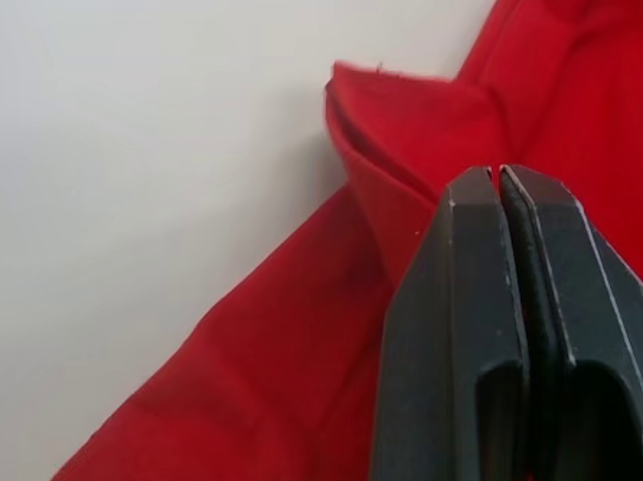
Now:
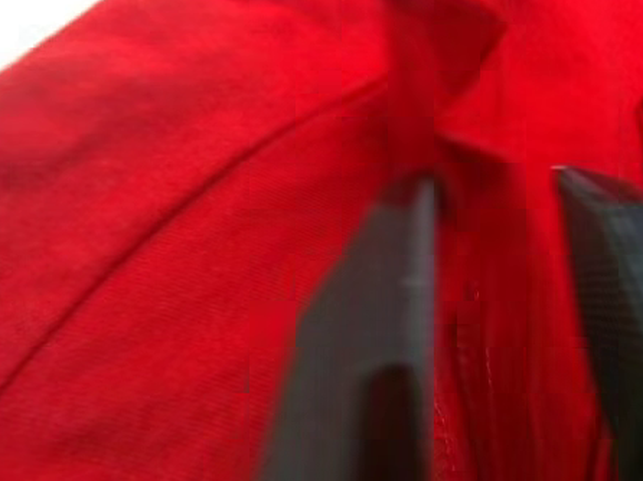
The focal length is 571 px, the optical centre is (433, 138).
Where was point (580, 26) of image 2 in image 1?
out of view
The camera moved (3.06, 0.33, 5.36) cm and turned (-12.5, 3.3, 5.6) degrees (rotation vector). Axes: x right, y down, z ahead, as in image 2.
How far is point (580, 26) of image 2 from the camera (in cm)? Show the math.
Match in image 1: out of view, so can't triangulate
Depth ≈ 14.0 cm
